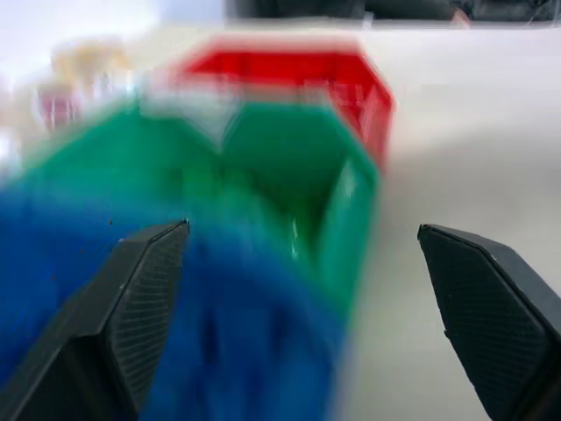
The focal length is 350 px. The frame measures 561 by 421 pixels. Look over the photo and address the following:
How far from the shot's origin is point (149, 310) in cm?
7.1

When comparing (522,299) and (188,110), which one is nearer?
(522,299)

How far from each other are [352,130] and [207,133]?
10.0 centimetres

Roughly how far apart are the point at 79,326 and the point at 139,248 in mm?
21

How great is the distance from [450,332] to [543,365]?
0.028m

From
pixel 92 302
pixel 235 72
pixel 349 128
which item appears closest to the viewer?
pixel 92 302

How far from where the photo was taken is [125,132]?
0.229 meters

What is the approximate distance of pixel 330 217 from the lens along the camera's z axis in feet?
0.604

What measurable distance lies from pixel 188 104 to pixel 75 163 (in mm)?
81

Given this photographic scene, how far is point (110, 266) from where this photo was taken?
0.224ft

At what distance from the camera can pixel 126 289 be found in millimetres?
63

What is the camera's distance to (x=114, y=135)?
0.728ft

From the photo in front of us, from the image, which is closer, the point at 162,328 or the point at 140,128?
the point at 162,328

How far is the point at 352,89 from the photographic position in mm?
318

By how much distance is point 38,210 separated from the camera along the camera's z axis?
0.144m

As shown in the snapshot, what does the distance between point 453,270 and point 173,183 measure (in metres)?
0.208

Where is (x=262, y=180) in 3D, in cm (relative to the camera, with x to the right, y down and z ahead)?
(-1.3, -2.3, 25.0)

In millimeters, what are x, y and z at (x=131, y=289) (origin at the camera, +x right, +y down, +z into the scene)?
(-28, 15, 64)

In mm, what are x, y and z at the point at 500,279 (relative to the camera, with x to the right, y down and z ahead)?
(43, 13, 67)

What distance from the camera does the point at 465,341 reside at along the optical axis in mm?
78

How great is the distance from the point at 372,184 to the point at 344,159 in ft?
0.087

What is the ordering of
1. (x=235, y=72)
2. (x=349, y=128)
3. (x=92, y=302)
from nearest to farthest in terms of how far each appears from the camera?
1. (x=92, y=302)
2. (x=349, y=128)
3. (x=235, y=72)
